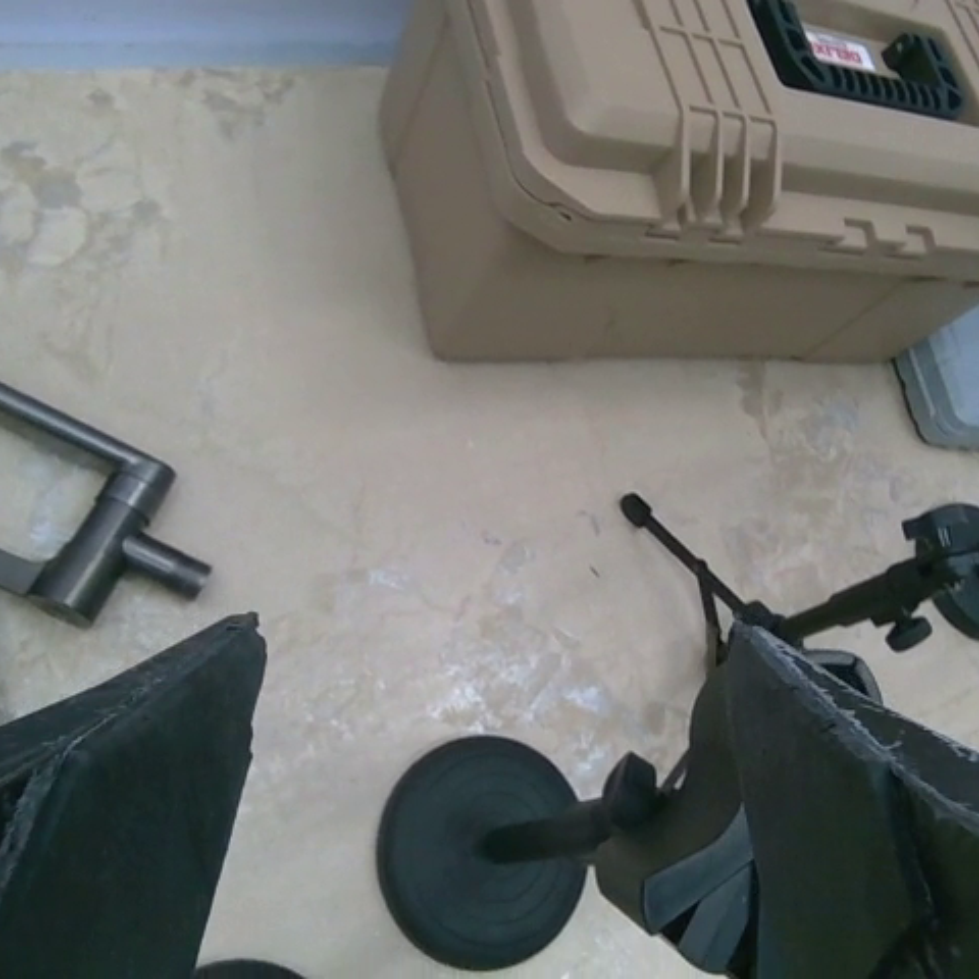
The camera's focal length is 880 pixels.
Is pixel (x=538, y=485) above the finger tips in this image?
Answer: Yes.
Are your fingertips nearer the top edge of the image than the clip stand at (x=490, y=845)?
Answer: Yes.
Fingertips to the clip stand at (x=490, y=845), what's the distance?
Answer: The fingertips are 31.1 cm from the clip stand at (x=490, y=845).
